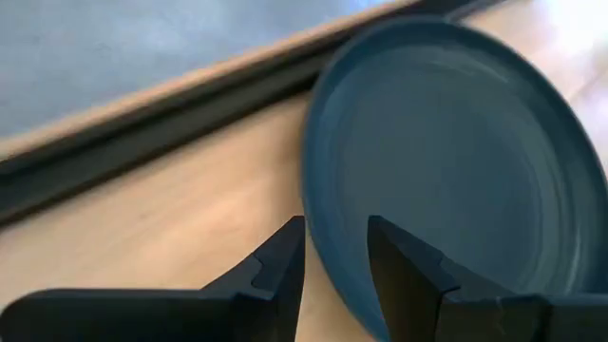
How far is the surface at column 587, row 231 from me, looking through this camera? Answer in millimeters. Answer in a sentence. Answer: The distance from the camera to the surface at column 587, row 231 is 204 mm.
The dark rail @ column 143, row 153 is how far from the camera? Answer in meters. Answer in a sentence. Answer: The distance from the camera to the dark rail @ column 143, row 153 is 0.131 m.
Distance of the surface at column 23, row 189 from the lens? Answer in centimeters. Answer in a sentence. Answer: The estimated depth of the surface at column 23, row 189 from the camera is 11.5 cm.
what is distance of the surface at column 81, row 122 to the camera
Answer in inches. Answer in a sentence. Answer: The distance between the lens and the surface at column 81, row 122 is 5.0 in.
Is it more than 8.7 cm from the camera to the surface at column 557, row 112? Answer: Yes.
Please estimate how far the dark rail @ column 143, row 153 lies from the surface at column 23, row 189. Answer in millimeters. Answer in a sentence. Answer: The Euclidean distance from the dark rail @ column 143, row 153 to the surface at column 23, row 189 measures 43 mm.
